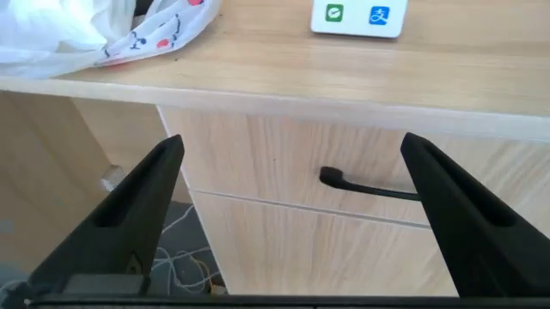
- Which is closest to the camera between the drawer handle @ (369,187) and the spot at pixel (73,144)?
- the drawer handle @ (369,187)
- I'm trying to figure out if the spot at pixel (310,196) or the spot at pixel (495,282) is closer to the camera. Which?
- the spot at pixel (495,282)
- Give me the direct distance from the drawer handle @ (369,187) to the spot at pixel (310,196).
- 6.6 cm
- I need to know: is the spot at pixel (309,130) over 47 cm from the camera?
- nope
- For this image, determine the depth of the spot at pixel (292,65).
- 25.6 cm
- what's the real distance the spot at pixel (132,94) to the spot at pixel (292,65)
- 14.2 cm
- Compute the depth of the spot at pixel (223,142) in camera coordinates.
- 25.9 cm
